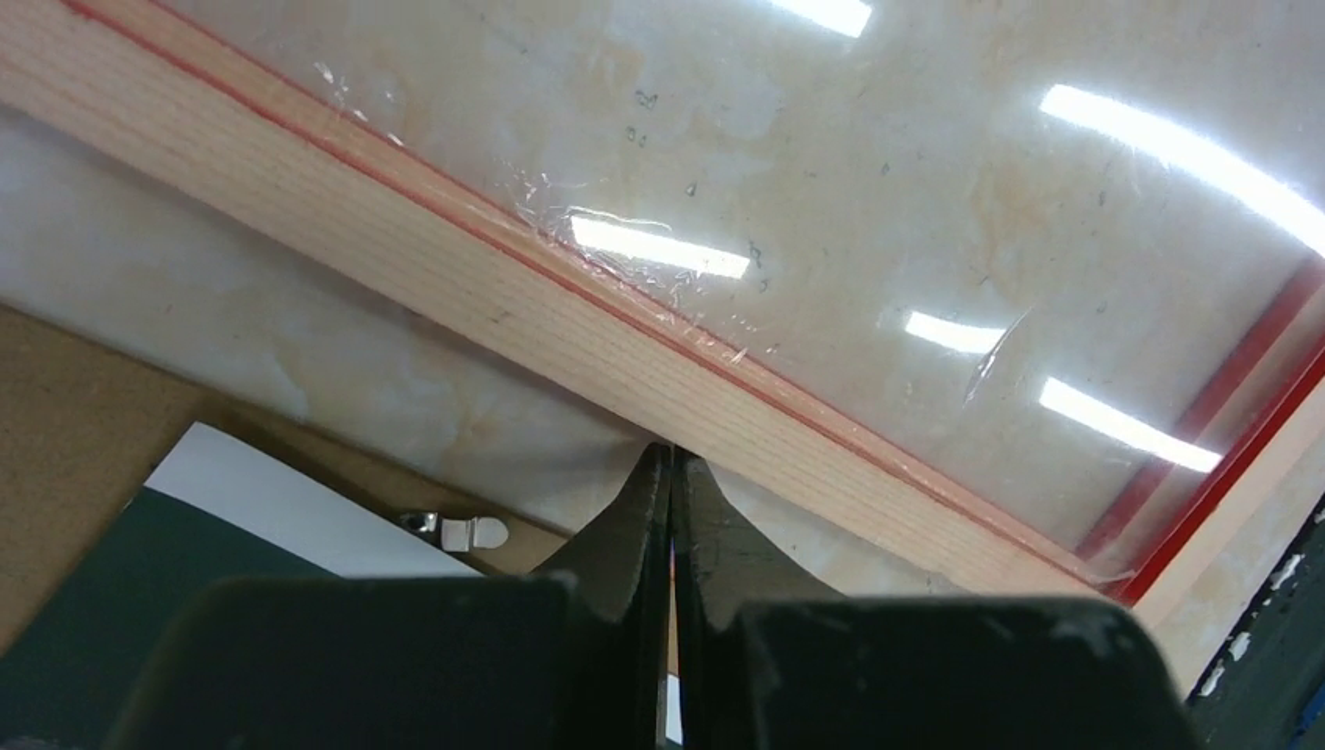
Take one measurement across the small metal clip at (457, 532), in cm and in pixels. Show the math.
Physical size ≈ 2.2 cm
Edge pixels: (402, 527), (506, 538)
Size in pixels = √((506 - 402)² + (538 - 527)²) = 105 px
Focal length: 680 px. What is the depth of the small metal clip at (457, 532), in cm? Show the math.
Distance from the camera = focal length · physical size / size in pixels = 680 · 2.2 / 105 = 14.2 cm
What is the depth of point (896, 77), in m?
0.139
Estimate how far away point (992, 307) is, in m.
0.165
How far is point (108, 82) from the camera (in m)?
0.101
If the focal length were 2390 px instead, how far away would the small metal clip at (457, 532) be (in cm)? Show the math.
Distance from the camera = focal length · physical size / size in pixels = 2390 · 2.2 / 105 = 50.1 cm
